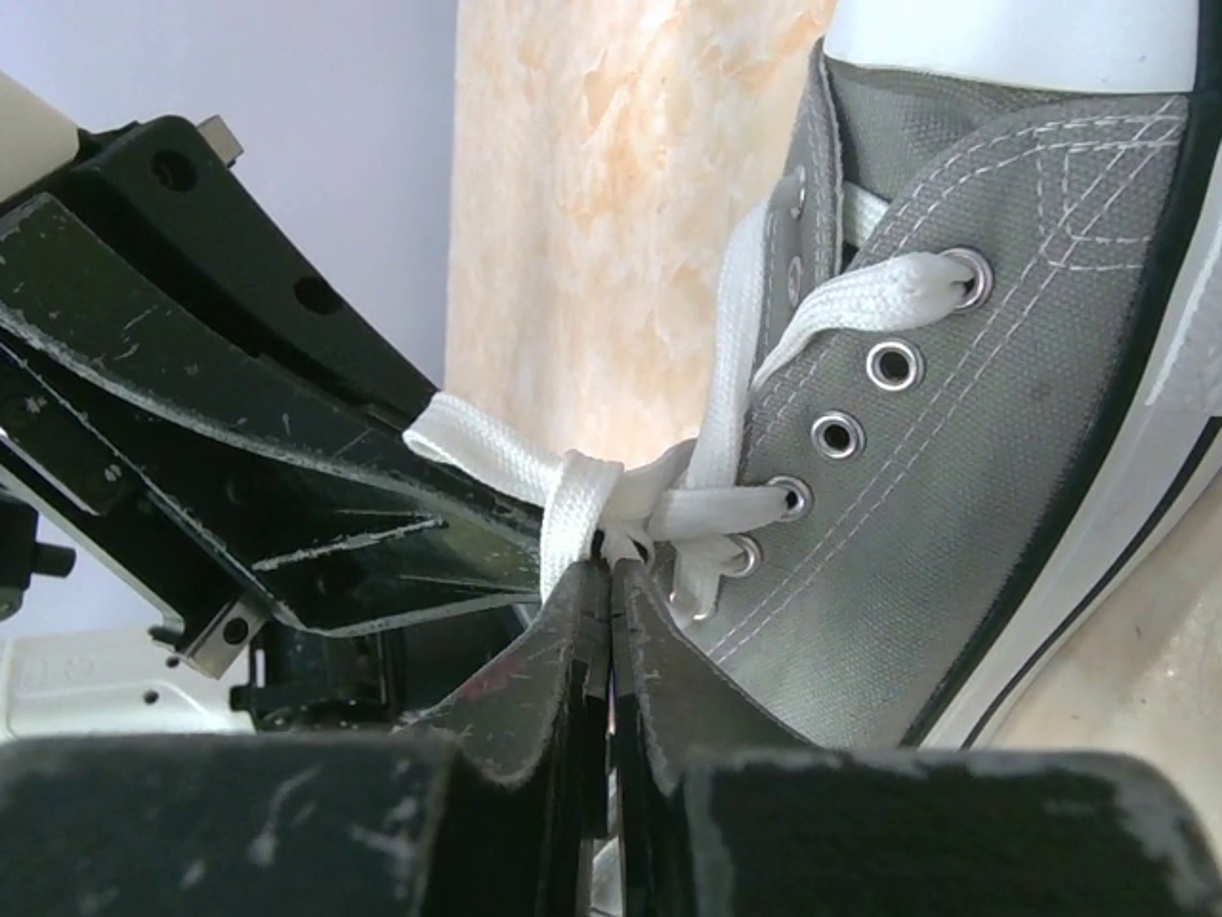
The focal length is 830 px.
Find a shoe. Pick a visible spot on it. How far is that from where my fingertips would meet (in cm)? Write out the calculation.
Where the fingertips would meet: at (608, 578), depth ≈ 14.9 cm
Shoe: at (1032, 249), depth ≈ 11.2 cm
Forward = object depth - fingertip depth = 11.2 - 14.9 = -3.7 cm
Right of the fingertips ≈ 5.9 cm
Down from the fingertips ≈ -5.0 cm
Total distance = √(forward² + right² + down²) = √((-3.7)² + 5.9² + (-5.0)²) = 8.6 cm
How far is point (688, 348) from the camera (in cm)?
29.1
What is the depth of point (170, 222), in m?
0.151
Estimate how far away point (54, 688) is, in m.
0.408
